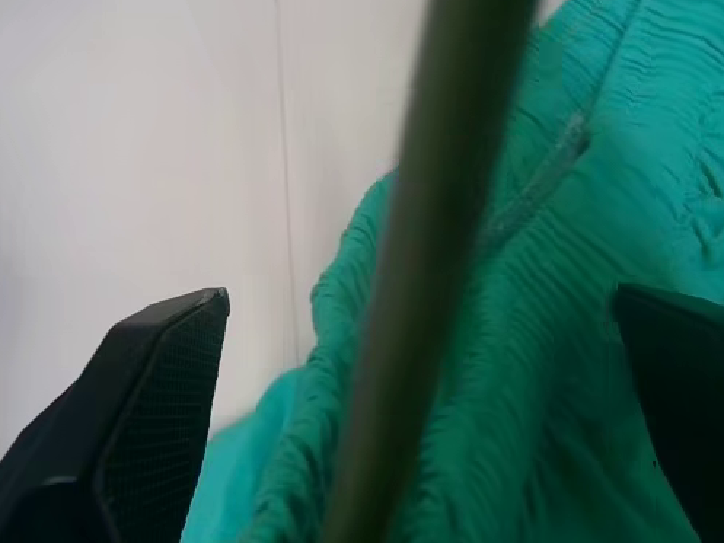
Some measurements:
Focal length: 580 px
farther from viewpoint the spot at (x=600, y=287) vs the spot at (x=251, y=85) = the spot at (x=251, y=85)
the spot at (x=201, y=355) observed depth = 9.1 cm
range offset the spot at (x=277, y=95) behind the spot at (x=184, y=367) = 15.1 cm
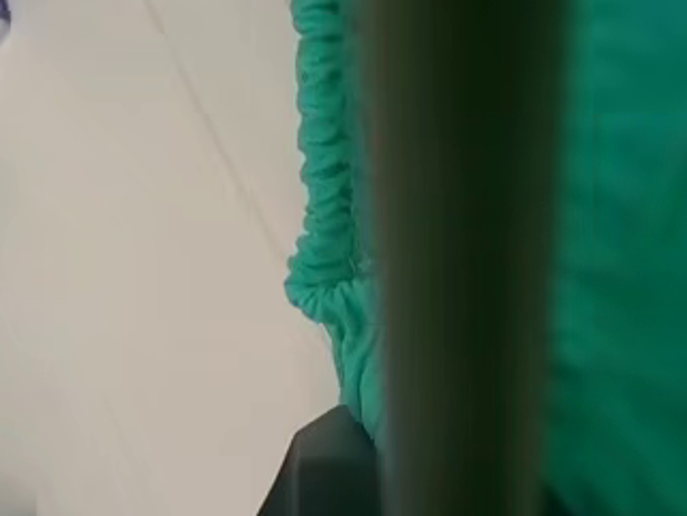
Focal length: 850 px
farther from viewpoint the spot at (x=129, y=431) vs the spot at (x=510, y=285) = the spot at (x=129, y=431)
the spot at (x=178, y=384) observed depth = 29.6 cm
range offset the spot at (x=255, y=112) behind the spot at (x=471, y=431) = 18.0 cm
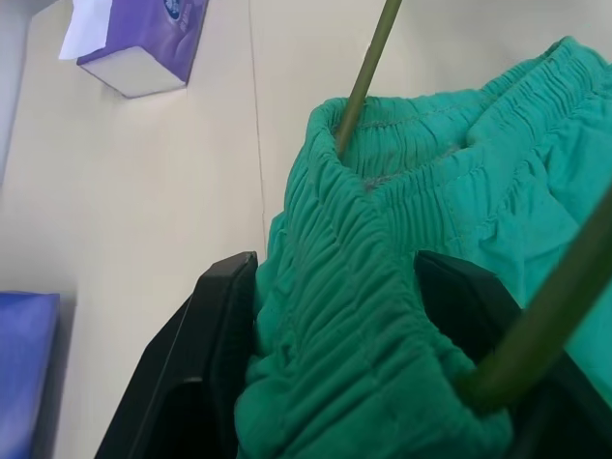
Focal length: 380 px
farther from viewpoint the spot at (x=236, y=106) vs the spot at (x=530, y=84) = the spot at (x=236, y=106)
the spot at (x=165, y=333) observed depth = 6.5 cm
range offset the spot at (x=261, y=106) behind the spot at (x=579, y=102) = 17.3 cm
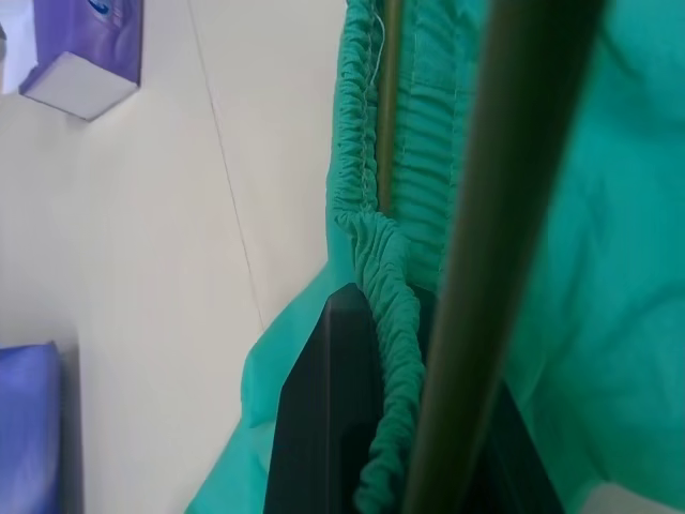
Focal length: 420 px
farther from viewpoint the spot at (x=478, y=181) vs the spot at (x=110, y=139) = the spot at (x=110, y=139)
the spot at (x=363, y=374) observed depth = 6.6 cm
